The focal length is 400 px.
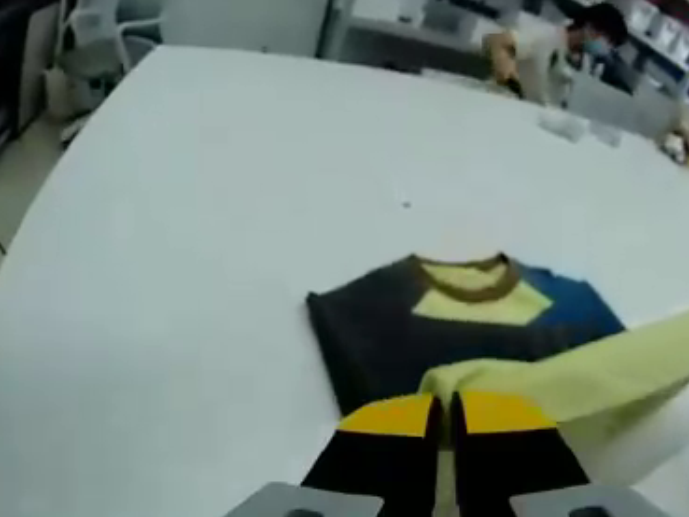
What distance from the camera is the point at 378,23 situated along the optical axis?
177.6cm

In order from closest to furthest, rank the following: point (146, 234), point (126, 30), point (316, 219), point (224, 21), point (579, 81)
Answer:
point (146, 234) → point (316, 219) → point (579, 81) → point (126, 30) → point (224, 21)

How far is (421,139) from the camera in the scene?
2.215 ft

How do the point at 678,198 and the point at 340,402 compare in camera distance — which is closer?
the point at 340,402

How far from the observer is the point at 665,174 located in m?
0.934

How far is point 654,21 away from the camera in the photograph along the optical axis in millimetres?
1863

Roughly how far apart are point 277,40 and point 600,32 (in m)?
1.919

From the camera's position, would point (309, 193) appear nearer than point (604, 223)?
Yes

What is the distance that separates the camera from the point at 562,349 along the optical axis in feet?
1.144

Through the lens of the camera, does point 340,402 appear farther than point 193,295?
No

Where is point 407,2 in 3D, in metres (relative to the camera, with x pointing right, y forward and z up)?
(0.297, 1.946, 1.478)

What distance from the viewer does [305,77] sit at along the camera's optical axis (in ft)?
2.617

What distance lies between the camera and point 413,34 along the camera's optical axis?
6.088ft

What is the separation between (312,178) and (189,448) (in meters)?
0.367

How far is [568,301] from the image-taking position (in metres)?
0.406

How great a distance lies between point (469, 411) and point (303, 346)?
24.0 centimetres

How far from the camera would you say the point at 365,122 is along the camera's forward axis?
678 millimetres

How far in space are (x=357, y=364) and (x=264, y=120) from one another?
0.452 metres

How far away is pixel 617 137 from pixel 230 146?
111.7 cm

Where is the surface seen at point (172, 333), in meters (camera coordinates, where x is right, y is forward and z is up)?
(-0.147, 0.308, -0.064)

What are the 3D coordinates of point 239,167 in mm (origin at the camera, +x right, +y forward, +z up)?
(-141, 500, 114)

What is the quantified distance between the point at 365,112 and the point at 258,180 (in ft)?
1.048

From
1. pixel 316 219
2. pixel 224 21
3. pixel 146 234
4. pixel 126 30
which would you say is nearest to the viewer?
pixel 146 234
